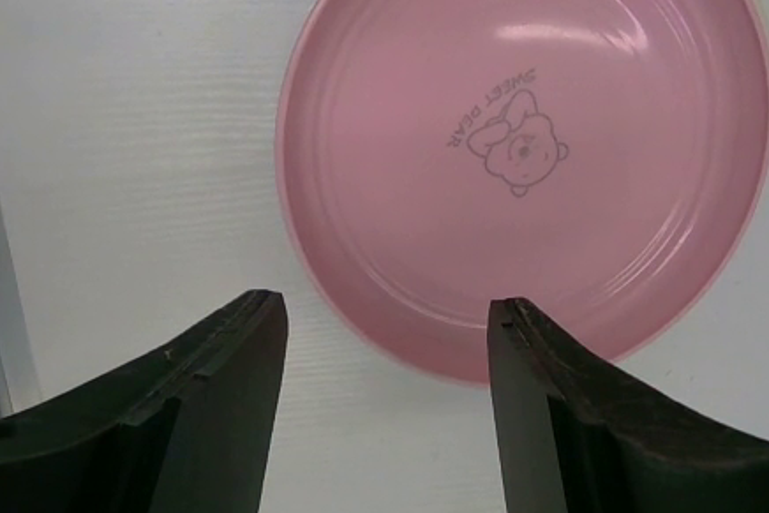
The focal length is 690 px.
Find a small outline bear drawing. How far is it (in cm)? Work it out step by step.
Pixel: (519, 148)
Edges: (489, 173), (549, 118)
Apparent size = √((549 − 489)² + (173 − 118)²) = 81 px
Real size ≈ 3.3 cm
Distance = focal length × real size ÷ apparent size = 690 × 3.3 ÷ 81 = 28.1 cm
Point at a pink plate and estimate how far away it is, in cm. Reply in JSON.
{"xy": [528, 103], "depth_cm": 27.7}
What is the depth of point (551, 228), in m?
0.293
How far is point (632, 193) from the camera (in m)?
0.292
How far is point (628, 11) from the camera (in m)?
0.269
